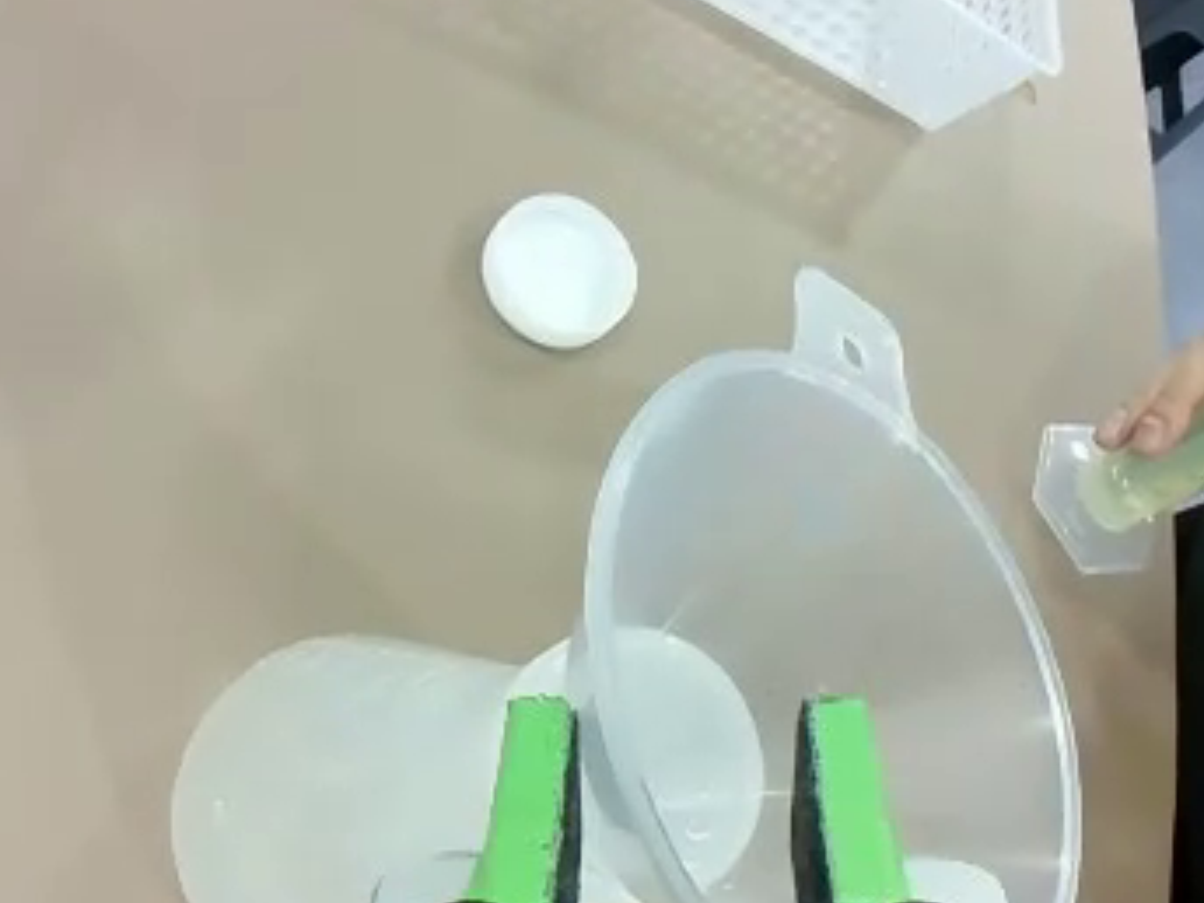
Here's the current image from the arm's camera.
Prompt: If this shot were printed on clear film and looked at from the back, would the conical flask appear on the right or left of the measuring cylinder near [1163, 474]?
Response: Right.

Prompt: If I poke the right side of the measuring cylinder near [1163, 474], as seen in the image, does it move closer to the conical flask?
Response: Yes.

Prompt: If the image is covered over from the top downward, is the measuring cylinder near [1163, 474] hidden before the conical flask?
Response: Yes.

